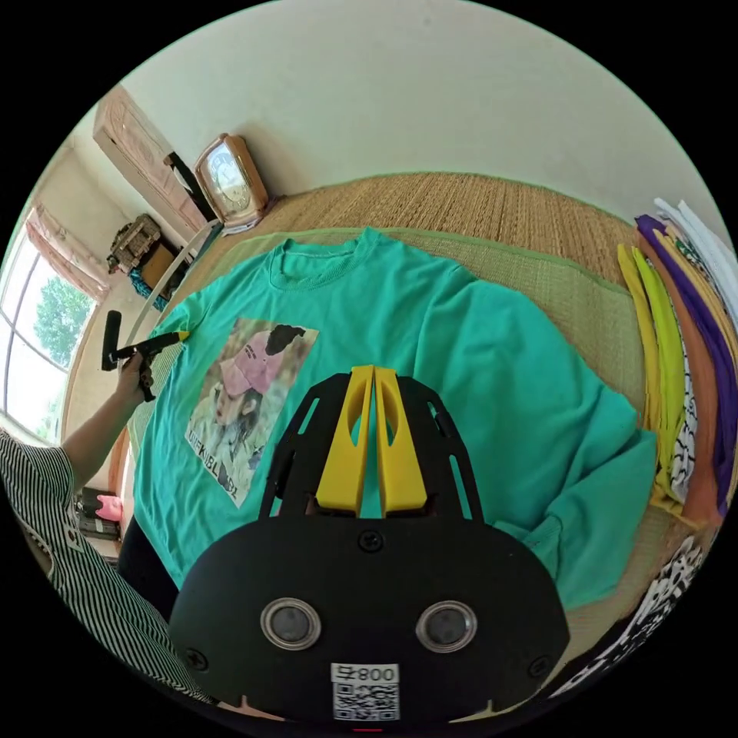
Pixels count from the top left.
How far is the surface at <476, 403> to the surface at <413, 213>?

About 372 millimeters apart.

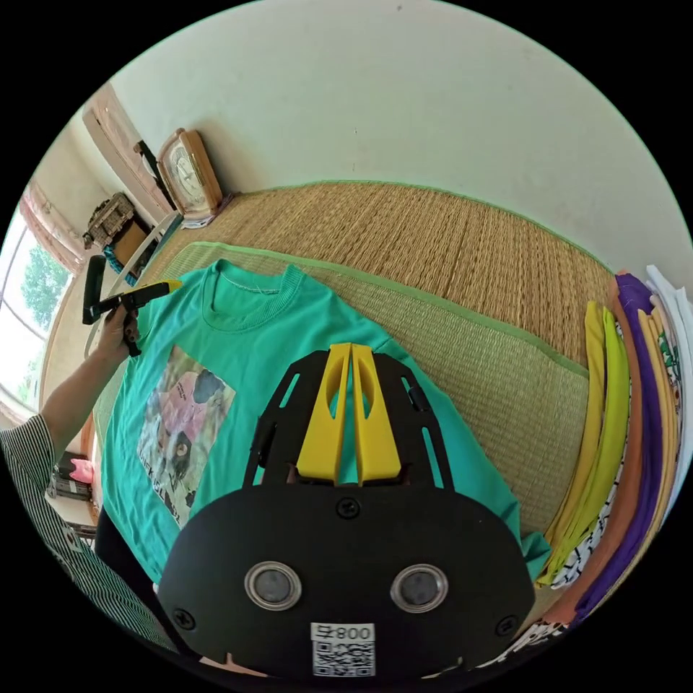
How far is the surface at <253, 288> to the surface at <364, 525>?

About 365 millimeters apart.

